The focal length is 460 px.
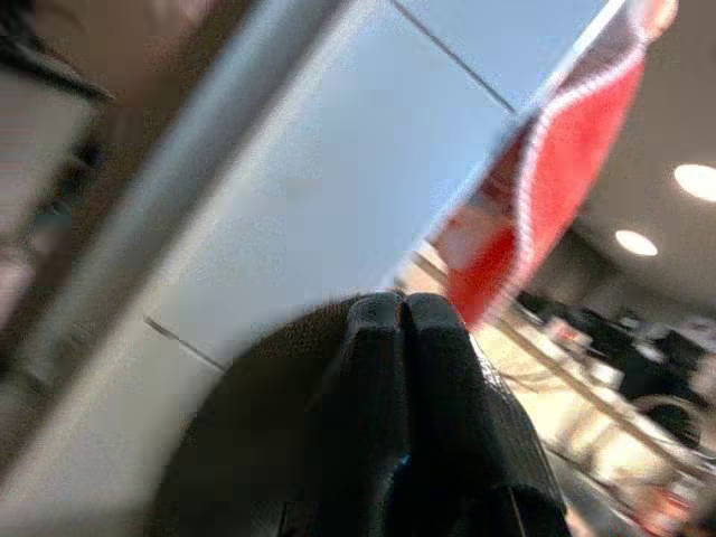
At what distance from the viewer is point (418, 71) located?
0.33 metres

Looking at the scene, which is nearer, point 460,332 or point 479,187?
point 460,332

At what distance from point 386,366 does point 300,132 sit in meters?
0.28

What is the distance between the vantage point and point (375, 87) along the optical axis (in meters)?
0.33

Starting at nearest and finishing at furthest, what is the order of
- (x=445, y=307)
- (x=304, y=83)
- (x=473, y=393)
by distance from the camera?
1. (x=473, y=393)
2. (x=445, y=307)
3. (x=304, y=83)

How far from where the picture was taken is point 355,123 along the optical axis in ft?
1.08

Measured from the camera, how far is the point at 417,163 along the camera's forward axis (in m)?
0.35

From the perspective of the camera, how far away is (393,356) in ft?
0.22

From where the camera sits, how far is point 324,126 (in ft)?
1.06

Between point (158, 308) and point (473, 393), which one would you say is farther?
point (158, 308)

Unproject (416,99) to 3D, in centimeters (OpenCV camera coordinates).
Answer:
(4.0, -12.6, 33.7)

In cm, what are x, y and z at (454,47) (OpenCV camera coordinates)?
(6.8, -16.5, 33.7)

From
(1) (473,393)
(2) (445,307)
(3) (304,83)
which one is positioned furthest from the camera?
(3) (304,83)

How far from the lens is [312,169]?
1.089 ft

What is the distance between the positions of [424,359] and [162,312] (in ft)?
1.01

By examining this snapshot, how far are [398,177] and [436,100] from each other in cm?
6.4

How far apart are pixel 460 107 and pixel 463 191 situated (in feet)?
0.21

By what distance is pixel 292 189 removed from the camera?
0.33 m

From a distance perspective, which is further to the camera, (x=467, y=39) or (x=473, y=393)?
(x=467, y=39)

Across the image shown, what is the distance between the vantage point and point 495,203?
1.339 feet

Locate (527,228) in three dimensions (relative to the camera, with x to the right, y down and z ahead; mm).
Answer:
(142, -34, 391)

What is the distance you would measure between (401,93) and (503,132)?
0.09 metres

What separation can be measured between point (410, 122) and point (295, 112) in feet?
0.28
